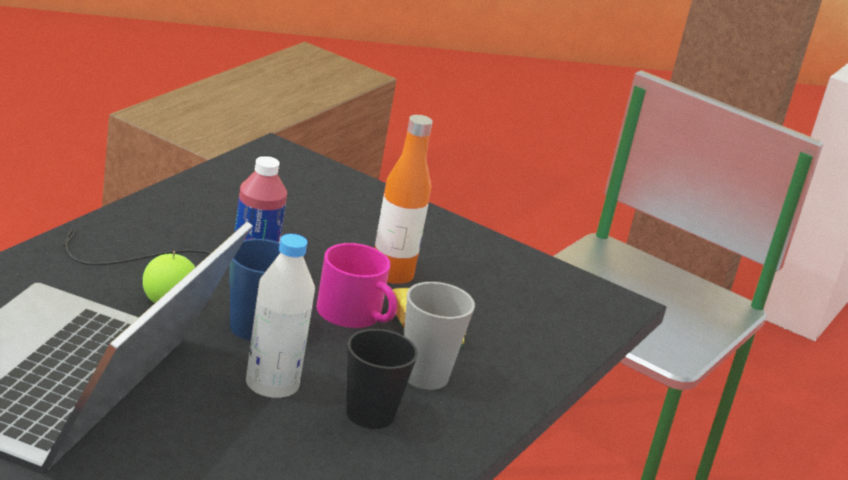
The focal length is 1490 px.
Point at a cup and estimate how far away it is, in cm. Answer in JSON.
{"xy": [375, 382], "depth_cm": 166.8}
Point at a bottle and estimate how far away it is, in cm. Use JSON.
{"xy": [281, 322], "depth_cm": 168.2}
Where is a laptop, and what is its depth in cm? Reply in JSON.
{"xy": [70, 349], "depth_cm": 172.2}
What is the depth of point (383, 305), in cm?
195.6
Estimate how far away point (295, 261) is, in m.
1.667
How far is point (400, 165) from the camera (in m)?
1.948
